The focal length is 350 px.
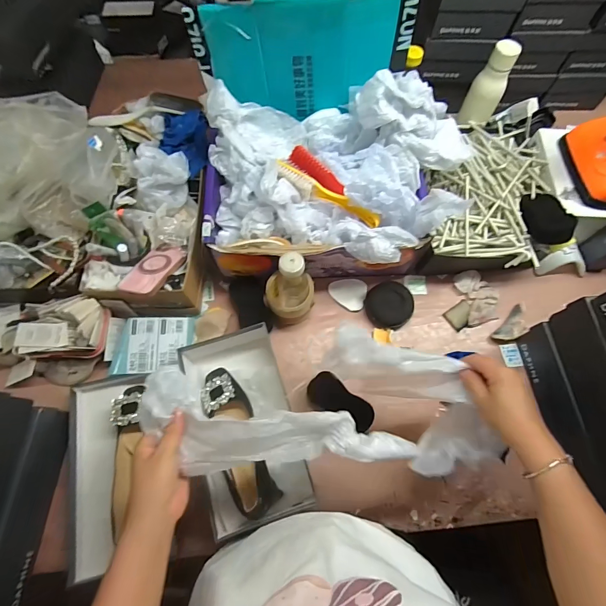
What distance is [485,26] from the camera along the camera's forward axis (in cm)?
70.2

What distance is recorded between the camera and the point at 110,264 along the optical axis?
2.112ft

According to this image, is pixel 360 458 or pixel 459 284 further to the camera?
pixel 459 284

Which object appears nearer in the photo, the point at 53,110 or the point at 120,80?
the point at 53,110

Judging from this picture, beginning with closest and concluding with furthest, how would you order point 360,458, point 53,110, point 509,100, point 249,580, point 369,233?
point 249,580 → point 360,458 → point 369,233 → point 53,110 → point 509,100

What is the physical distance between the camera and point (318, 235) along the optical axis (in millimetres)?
640

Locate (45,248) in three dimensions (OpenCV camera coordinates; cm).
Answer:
(-47.7, -10.1, 64.4)

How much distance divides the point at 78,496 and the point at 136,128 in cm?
71.5

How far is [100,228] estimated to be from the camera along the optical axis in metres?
0.622

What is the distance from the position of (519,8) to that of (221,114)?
612 mm

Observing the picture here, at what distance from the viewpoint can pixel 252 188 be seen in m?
0.623

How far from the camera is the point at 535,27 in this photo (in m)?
0.720

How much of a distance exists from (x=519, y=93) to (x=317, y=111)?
568mm

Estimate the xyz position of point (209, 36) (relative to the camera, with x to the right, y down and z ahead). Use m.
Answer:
(-0.151, -0.430, 0.563)

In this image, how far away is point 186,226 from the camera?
710 mm

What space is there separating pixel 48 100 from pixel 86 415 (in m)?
0.598

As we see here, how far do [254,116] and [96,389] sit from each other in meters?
0.594

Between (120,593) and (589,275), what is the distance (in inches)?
37.73

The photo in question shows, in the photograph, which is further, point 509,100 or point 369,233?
point 509,100

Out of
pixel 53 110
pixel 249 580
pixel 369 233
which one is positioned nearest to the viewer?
pixel 249 580

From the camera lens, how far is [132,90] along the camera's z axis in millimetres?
1185

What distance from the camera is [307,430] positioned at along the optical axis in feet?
1.409

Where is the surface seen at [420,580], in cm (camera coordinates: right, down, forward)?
(12.5, 29.6, 37.1)
